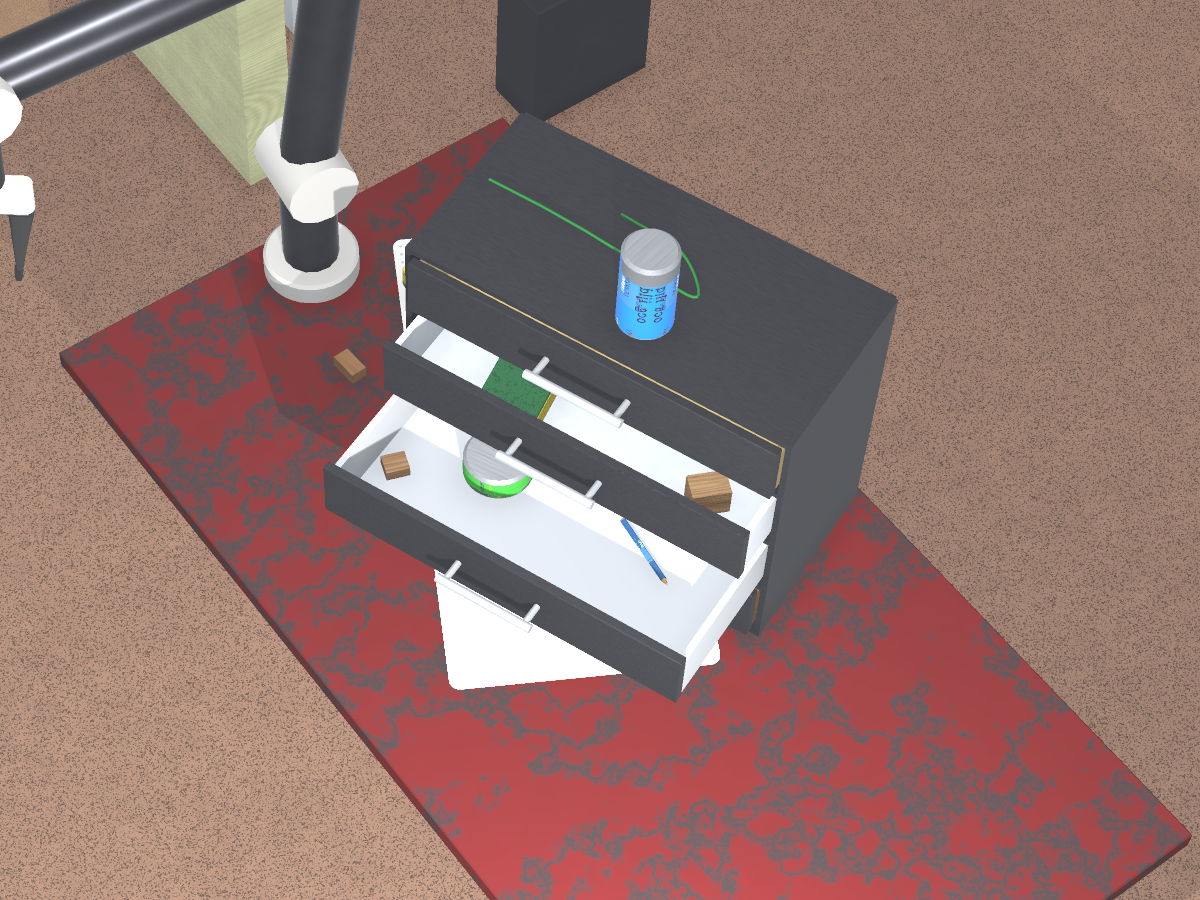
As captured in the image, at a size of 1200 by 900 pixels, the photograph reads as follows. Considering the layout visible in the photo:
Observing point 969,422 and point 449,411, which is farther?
point 969,422

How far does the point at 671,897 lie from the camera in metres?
3.158

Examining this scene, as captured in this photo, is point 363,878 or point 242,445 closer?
point 242,445

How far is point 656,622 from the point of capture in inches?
127.52

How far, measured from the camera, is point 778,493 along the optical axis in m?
3.117

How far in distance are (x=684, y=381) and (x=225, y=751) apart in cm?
148.4

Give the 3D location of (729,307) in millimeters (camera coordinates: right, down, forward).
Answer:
(145, -160, 3148)

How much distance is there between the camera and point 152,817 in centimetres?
422.8

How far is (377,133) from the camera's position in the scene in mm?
5034

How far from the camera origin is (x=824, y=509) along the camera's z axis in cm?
335.2

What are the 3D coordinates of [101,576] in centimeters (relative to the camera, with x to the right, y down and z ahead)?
(-79.3, 20.1, 446.9)

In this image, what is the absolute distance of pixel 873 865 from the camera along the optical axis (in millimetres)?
3193

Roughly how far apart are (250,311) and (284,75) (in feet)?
4.169

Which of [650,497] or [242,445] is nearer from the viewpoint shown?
[650,497]

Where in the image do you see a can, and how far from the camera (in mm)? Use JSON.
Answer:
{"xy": [648, 283], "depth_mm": 3029}

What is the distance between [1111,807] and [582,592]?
2.167 feet

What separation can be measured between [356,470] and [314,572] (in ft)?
0.504

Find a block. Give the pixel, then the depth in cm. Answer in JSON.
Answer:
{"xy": [395, 465], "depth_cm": 333.0}

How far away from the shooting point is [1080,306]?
4.882 m
